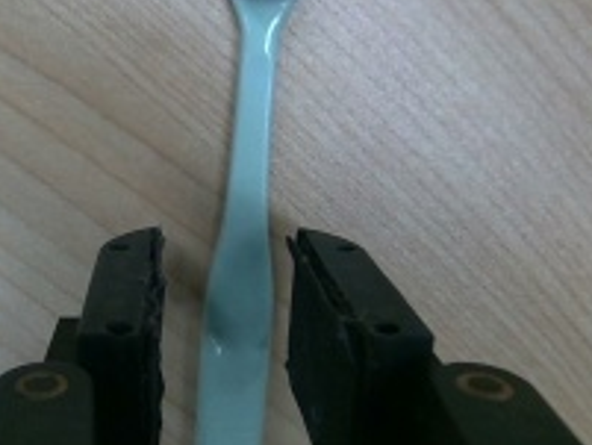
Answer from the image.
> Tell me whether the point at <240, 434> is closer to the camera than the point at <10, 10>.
No.
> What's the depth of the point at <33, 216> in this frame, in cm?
11.0cm.
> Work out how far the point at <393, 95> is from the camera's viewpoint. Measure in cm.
11.7cm.
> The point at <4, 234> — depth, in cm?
10.9cm.
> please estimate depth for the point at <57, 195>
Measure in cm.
10.9cm.
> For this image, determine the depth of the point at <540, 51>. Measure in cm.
12.0cm.
